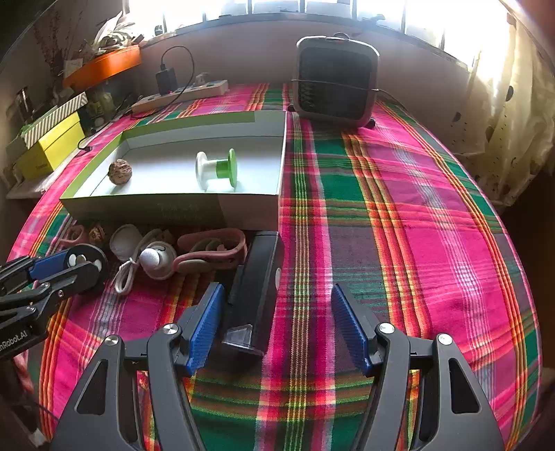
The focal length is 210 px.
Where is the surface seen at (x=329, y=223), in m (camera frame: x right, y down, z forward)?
(0.041, -0.007, 0.158)

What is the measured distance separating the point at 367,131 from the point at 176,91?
436mm

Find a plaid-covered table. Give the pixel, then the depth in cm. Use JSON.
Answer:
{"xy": [398, 208], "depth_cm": 16.8}

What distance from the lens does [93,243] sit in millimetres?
126

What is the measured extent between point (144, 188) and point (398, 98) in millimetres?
649

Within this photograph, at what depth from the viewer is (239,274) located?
0.360 ft

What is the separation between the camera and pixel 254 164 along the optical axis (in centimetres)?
20.3

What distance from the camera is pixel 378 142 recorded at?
242 millimetres

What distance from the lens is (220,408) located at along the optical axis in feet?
0.26

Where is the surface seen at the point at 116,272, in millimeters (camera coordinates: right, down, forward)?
(-124, 31, 131)

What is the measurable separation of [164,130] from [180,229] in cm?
17.0

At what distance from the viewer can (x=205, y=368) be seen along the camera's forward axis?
0.313 ft

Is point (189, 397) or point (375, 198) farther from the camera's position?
point (375, 198)

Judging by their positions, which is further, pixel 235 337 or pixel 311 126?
pixel 311 126

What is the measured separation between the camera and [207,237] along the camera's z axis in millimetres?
134

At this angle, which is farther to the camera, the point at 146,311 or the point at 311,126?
the point at 311,126

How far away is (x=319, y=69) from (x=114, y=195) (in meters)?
0.27

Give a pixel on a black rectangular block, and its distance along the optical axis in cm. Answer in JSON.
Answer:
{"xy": [257, 288], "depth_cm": 10.0}

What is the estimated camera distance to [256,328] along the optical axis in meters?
0.09
